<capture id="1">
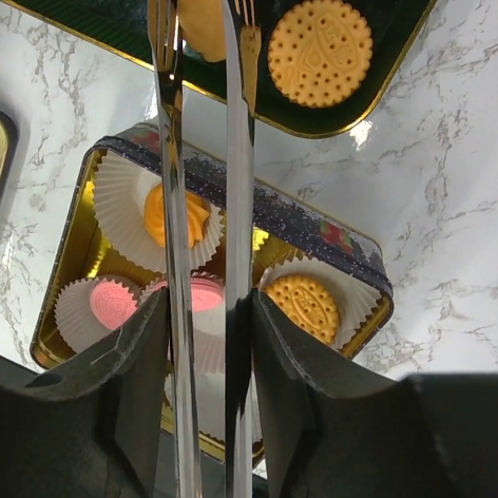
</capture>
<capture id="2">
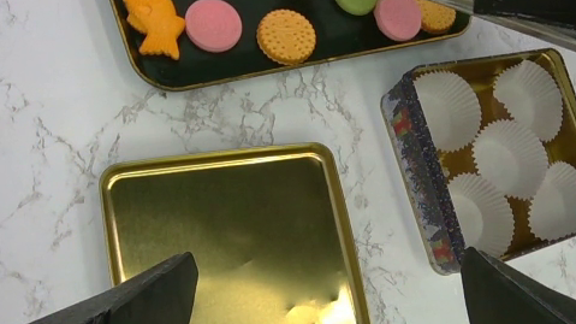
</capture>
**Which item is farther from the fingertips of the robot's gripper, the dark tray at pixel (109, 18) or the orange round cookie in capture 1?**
dark tray

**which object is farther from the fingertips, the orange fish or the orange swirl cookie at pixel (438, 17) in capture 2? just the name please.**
orange swirl cookie

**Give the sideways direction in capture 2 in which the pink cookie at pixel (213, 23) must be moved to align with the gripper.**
right

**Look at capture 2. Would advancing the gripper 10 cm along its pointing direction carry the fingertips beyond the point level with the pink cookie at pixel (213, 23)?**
No.

